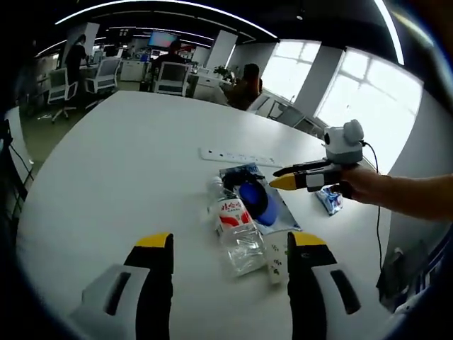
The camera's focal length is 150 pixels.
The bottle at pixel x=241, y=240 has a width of 0.055 meters.
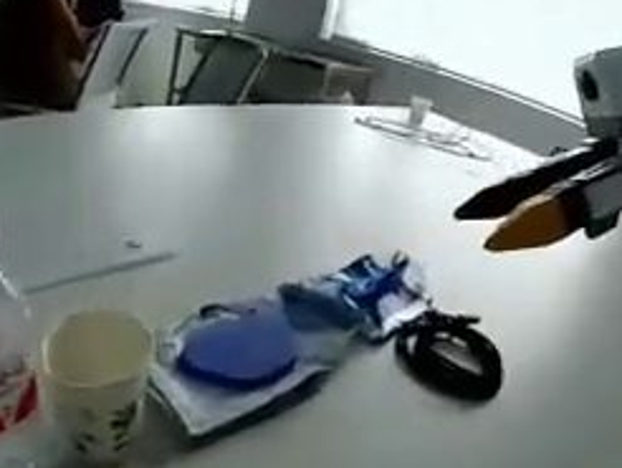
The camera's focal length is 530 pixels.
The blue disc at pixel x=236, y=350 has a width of 0.099 meters.
